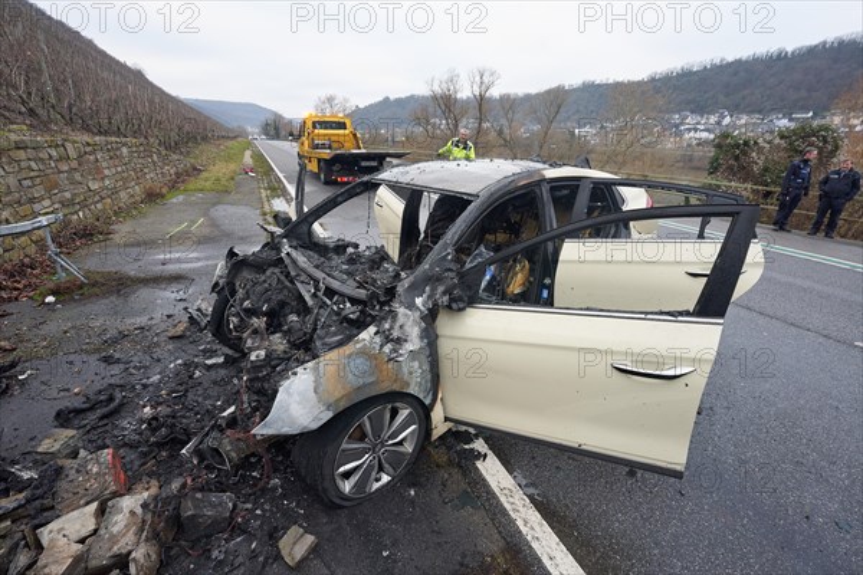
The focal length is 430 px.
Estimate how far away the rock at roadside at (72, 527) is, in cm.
194.0
